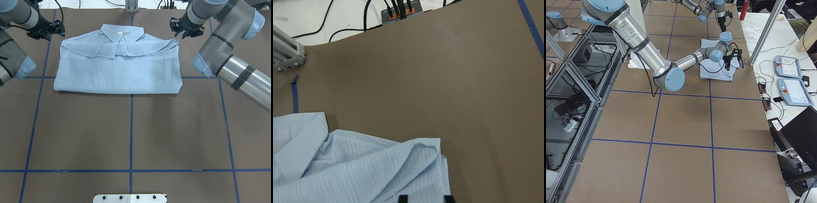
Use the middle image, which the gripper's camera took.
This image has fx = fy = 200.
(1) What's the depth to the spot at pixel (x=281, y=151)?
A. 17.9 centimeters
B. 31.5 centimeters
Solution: B
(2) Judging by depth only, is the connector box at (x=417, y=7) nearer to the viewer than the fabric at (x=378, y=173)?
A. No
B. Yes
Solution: A
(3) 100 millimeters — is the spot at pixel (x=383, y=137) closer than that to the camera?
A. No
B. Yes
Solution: A
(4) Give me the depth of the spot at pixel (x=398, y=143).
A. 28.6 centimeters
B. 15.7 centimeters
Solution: A
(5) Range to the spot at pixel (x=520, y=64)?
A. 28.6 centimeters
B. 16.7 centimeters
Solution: A
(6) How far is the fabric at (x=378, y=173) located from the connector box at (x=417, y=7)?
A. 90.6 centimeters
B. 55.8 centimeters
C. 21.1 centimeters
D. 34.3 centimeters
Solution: D
